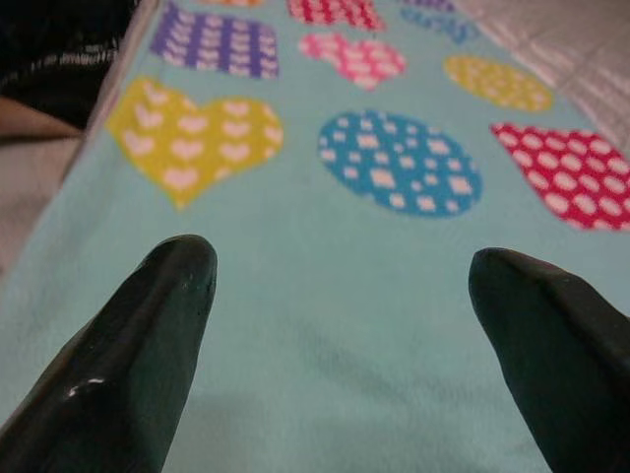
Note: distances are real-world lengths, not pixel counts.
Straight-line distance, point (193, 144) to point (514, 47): 558mm.
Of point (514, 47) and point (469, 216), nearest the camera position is point (469, 216).
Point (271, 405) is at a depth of 156mm.
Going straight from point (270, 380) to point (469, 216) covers 184mm.
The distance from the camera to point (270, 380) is 163mm.
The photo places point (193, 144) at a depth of 265mm.
